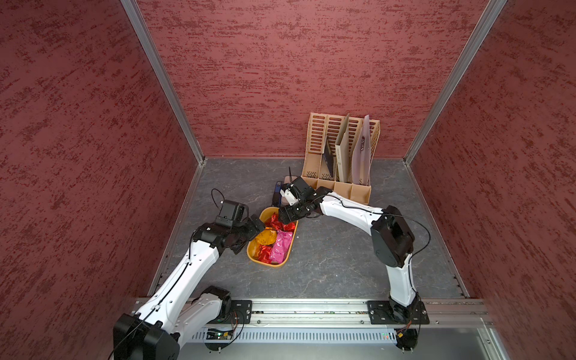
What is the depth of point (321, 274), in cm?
84.3
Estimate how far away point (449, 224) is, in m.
0.948
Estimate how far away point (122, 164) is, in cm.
70.7
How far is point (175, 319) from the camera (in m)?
0.429
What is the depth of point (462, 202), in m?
0.873
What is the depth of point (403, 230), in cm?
53.8
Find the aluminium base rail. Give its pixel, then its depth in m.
(285, 314), 0.768 m
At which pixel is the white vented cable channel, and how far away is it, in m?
(229, 336), 0.722 m
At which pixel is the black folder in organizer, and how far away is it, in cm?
(329, 158), 103.9 cm
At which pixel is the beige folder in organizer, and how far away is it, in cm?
(341, 144), 86.6 cm
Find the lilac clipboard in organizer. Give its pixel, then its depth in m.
(361, 158), 1.192 m
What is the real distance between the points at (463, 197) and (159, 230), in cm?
124.6
